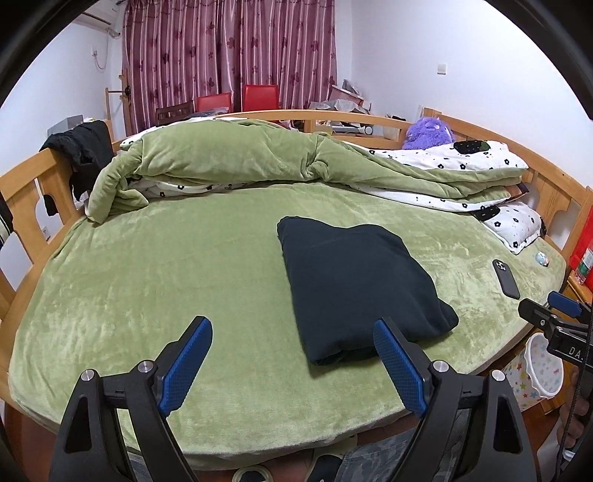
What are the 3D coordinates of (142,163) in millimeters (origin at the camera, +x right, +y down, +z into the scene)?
(-538, -337, 633)

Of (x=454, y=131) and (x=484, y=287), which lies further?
(x=454, y=131)

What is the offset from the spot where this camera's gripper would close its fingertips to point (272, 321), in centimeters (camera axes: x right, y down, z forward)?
(-3.4, 7.0, 23.9)

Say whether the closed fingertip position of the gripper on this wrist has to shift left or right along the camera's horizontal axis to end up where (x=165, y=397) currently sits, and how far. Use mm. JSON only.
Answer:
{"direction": "left", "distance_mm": 45}

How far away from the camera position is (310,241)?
18.94 inches

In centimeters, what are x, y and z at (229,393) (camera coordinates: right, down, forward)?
(-8.8, 18.8, 26.9)

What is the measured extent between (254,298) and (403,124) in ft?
4.70

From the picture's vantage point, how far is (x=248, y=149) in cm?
72.3

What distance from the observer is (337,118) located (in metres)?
1.08

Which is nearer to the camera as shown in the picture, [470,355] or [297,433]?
[297,433]

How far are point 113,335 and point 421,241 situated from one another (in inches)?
29.79

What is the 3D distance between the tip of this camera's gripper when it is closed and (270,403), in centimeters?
21.1

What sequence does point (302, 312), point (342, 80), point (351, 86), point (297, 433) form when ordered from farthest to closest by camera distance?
point (342, 80), point (351, 86), point (302, 312), point (297, 433)

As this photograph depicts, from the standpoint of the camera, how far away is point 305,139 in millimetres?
805

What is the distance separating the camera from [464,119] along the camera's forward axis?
92.8 centimetres

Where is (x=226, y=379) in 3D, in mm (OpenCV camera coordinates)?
(-95, 173, 286)

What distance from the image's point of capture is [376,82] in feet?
5.32

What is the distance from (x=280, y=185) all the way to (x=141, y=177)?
565mm

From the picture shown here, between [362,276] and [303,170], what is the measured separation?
0.57 meters

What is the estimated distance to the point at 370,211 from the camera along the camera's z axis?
2.236 feet

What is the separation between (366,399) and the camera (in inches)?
10.53

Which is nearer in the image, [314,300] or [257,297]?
[314,300]

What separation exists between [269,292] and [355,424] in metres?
0.27

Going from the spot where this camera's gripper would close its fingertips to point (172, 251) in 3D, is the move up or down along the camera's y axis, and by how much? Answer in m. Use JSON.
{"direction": "up", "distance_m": 0.052}

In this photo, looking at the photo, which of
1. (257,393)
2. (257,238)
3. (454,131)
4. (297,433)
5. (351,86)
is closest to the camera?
(297,433)

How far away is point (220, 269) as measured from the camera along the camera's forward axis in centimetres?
46.8
